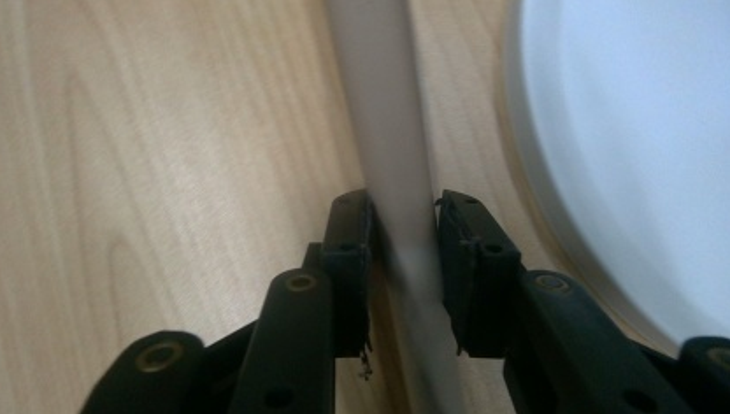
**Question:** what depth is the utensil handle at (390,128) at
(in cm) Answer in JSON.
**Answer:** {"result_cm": 9.1}

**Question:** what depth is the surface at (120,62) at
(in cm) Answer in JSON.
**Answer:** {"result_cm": 11.4}

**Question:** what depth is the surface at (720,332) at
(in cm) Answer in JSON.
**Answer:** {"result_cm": 10.9}

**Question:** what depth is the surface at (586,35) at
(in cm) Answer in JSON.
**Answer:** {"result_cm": 11.5}

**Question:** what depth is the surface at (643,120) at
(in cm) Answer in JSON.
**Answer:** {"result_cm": 11.5}

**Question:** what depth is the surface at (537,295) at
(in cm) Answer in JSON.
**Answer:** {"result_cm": 6.6}

